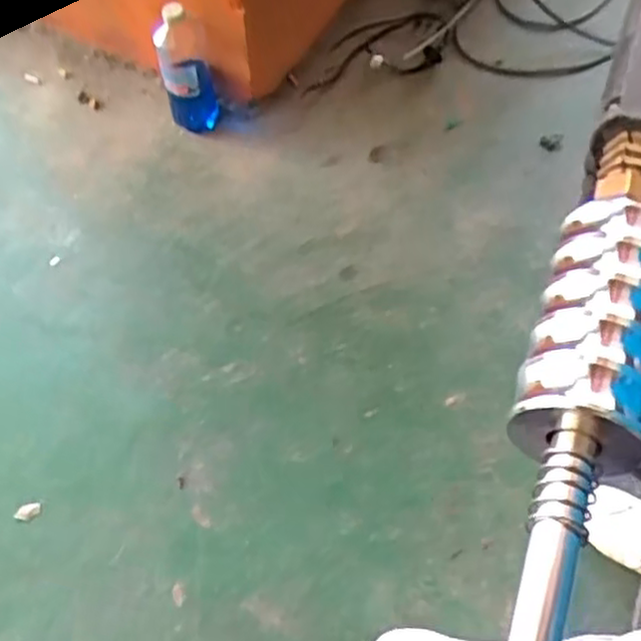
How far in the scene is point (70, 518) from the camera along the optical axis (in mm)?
1183

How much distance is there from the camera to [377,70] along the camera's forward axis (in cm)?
151.9

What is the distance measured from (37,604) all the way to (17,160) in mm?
799

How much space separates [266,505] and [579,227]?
102.1 centimetres

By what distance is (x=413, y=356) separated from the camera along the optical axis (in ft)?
4.515

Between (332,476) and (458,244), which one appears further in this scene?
(458,244)

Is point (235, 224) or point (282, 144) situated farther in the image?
point (282, 144)

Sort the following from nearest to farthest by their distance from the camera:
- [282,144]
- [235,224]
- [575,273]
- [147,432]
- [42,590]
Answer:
[575,273]
[42,590]
[147,432]
[235,224]
[282,144]

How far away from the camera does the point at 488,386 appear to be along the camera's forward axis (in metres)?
1.407

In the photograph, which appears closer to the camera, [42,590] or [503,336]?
[42,590]

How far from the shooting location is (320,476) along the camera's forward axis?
45.95 inches

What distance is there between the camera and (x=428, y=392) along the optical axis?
1354 mm

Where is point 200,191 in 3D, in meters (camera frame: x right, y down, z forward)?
(-0.226, -0.242, 1.419)

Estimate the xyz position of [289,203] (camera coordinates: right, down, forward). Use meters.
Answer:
(-0.060, -0.225, 1.453)

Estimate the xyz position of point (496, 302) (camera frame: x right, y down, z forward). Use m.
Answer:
(0.325, -0.033, 1.391)

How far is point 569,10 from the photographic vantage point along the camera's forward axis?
1.705 metres

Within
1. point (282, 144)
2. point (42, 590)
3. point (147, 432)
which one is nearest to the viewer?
point (42, 590)

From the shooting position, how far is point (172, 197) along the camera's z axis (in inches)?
56.07

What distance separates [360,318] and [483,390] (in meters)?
0.266

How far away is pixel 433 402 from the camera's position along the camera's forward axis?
1.348 meters

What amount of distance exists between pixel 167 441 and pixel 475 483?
52.5 centimetres

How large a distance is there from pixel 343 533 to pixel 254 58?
6.230ft

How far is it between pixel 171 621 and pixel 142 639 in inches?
1.99
